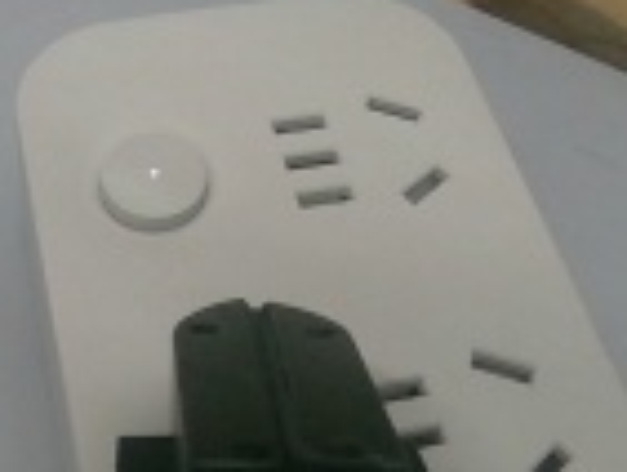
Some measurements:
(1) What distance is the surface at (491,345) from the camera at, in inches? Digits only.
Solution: 4.9
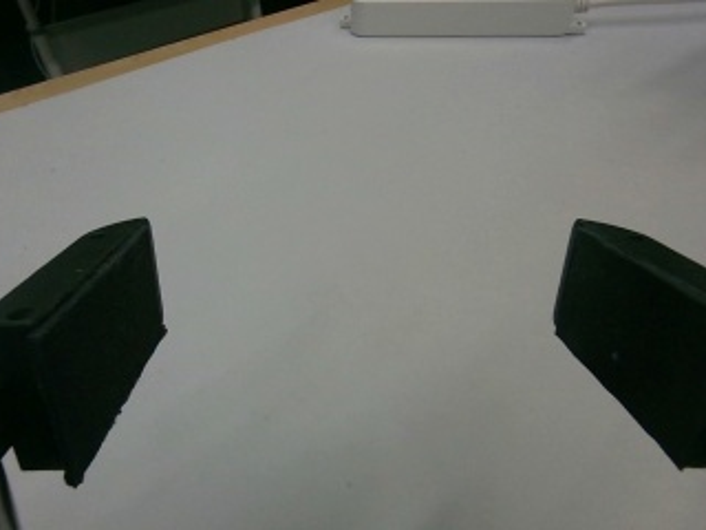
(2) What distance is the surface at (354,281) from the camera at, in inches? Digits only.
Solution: 9.1
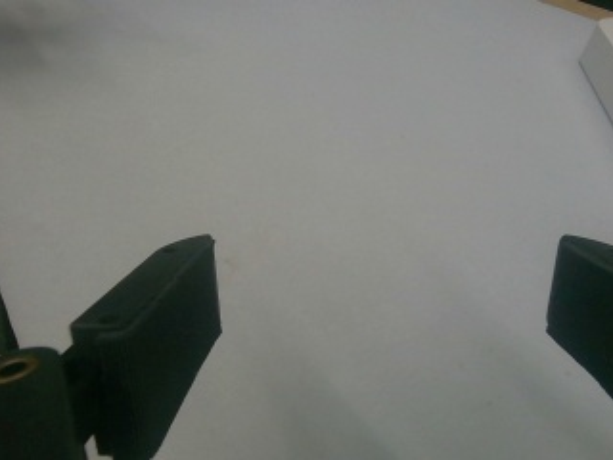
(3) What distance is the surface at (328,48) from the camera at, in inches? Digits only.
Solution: 13.5
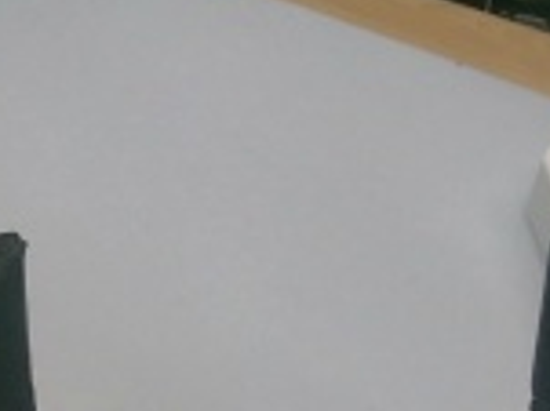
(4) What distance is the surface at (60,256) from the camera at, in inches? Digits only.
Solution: 13.2
